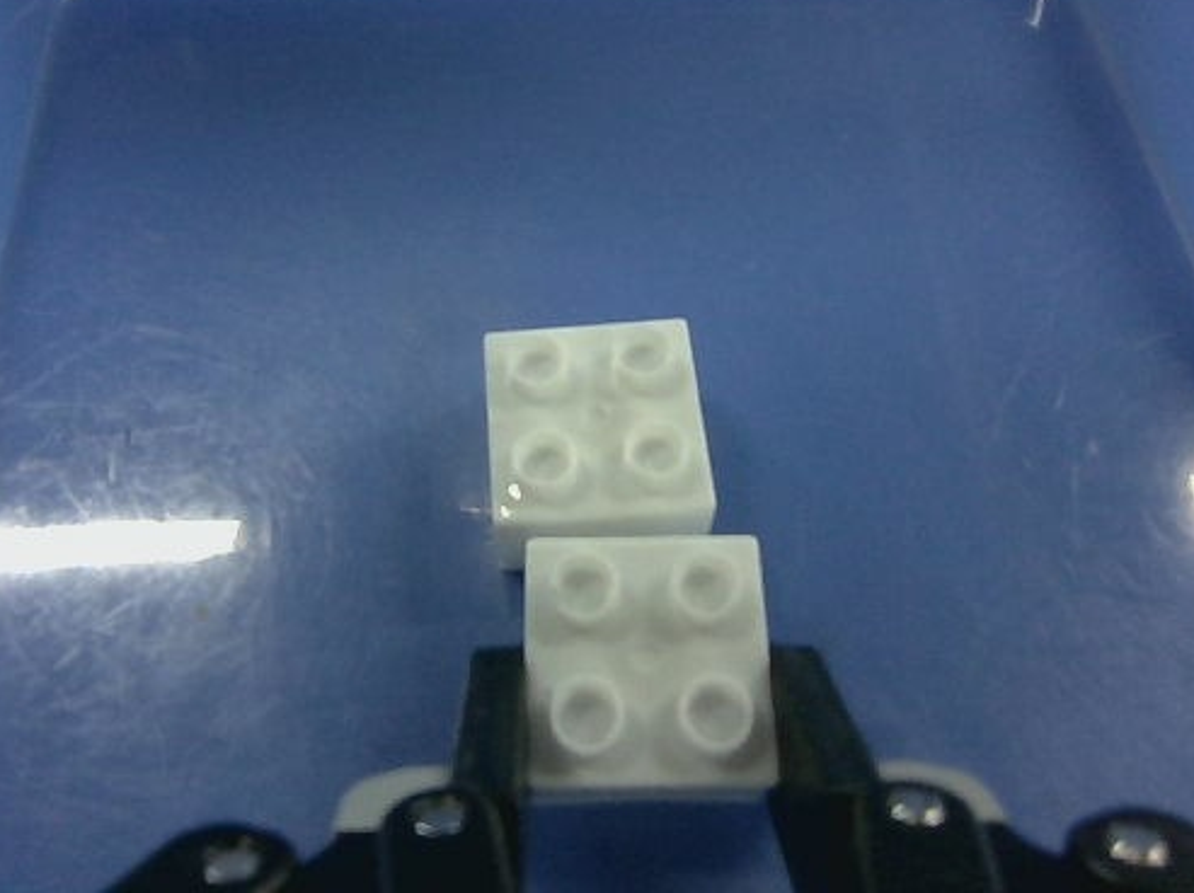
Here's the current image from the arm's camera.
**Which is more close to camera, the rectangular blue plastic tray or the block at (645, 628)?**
The block.

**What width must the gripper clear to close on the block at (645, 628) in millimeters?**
~31 mm.

